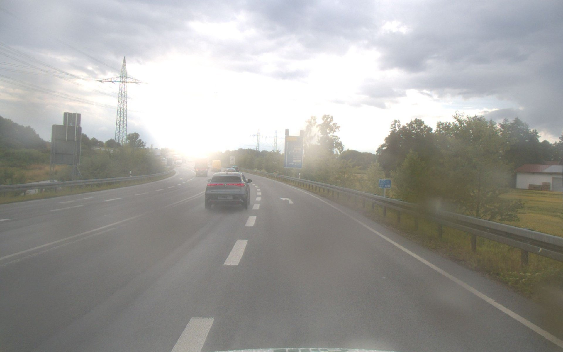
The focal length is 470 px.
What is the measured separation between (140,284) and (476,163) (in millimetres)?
23016

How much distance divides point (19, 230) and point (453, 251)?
11.2 metres

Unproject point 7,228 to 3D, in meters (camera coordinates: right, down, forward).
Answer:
(-7.76, 1.47, 13.21)

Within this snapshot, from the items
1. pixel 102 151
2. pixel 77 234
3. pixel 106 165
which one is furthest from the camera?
pixel 102 151

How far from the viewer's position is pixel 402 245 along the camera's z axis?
10.3 meters

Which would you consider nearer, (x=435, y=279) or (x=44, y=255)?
(x=435, y=279)

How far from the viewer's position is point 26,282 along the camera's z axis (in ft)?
21.9

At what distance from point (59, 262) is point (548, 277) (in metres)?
7.57

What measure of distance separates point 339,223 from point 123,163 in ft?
194

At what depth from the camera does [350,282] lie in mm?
6700

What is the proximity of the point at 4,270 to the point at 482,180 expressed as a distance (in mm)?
23847

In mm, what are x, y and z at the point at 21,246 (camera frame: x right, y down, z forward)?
(-5541, 1464, 9917)

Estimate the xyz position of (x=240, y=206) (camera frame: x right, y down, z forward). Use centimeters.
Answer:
(-178, 125, 1842)

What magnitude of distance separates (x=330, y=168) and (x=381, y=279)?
164ft

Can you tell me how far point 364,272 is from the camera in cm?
750

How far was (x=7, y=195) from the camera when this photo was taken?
23566mm

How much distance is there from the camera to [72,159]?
1400 inches

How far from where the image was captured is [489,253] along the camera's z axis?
29.8ft

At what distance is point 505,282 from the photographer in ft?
22.6

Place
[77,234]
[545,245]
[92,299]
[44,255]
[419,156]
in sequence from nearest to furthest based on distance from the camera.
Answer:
[92,299] < [545,245] < [44,255] < [77,234] < [419,156]

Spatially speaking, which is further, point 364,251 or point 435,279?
point 364,251

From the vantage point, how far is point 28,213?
17195 mm

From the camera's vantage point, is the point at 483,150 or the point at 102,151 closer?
the point at 483,150
